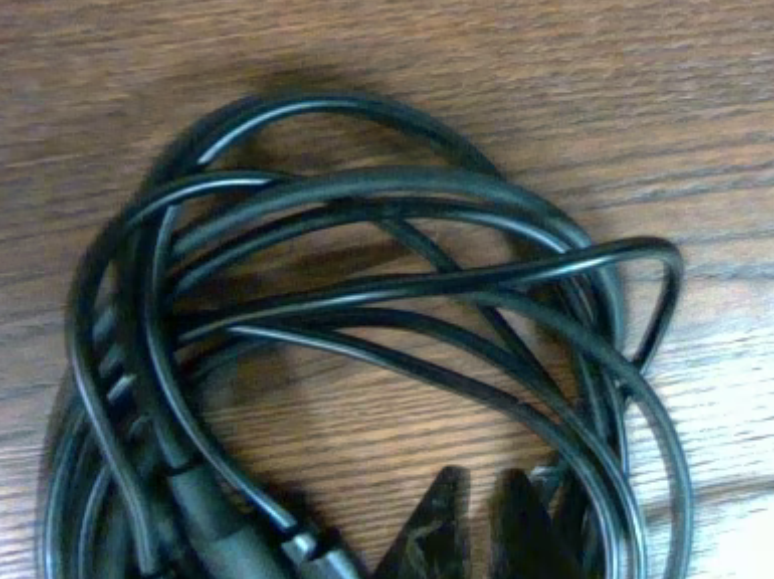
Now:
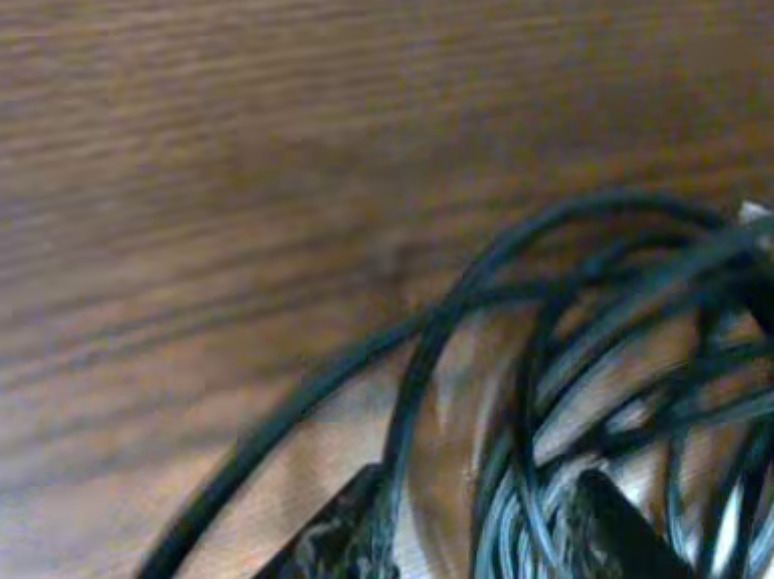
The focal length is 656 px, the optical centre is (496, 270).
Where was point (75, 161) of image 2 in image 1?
[664, 52]
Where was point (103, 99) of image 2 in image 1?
[688, 9]
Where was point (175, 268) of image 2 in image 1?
[712, 140]
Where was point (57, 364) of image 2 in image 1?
[628, 199]
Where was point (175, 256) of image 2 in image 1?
[713, 131]
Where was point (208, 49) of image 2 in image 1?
out of view
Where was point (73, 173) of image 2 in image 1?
[662, 60]
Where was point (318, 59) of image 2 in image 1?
out of view
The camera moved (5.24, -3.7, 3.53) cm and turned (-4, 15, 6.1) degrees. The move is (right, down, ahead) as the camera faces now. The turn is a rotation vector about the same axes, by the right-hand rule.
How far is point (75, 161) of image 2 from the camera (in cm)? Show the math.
Match in image 1: (664, 52)
Lens distortion: small
Corrected for the turn = (664, 52) rotated by (4, -15, -6.1) degrees = (465, -1)
Parallax in x = 465 − 75 = 390 px
Pixels from centre = 465 − 496 = -31 px
Depth = (focal length × move right − pixels from centre × move ahead) ÷ parallax = (656 × 5.24 − (-31) × 3.53) ÷ 390 = (3437.44 − (-109.43)) ÷ 390 = 3546.87 ÷ 390 = 9.1 cm
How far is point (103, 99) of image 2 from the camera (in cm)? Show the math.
Match in image 1: (688, 9)
Lens distortion: small
Corrected for the turn = (688, 9) rotated by (4, -15, -6.1) degrees = (484, -45)
Parallax in x = 484 − 103 = 381 px
Pixels from centre = 484 − 496 = -12 px
Depth = (focal length × move right − pixels from centre × move ahead) ÷ parallax = (656 × 5.24 − (-12) × 3.53) ÷ 381 = (3437.44 − (-42.36)) ÷ 381 = 3479.8 ÷ 381 = 9.1 cm
